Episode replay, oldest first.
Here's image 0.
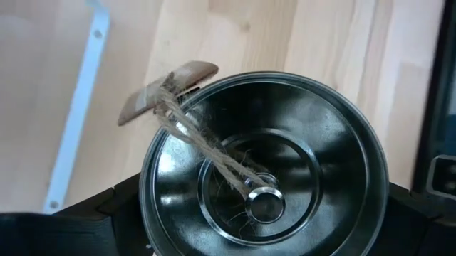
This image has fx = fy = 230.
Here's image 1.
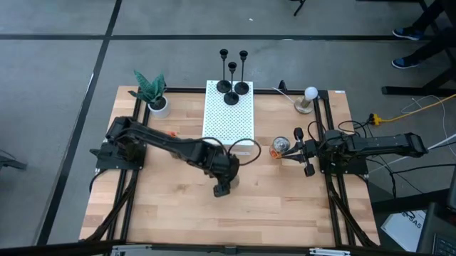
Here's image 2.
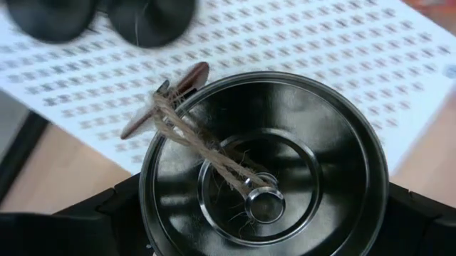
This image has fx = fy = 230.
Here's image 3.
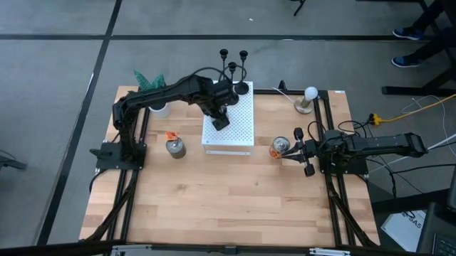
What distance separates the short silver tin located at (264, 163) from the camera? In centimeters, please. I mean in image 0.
8.7

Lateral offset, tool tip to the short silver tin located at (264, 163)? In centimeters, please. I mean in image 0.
right 0.3

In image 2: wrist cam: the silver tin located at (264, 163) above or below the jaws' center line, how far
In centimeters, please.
up 1.4

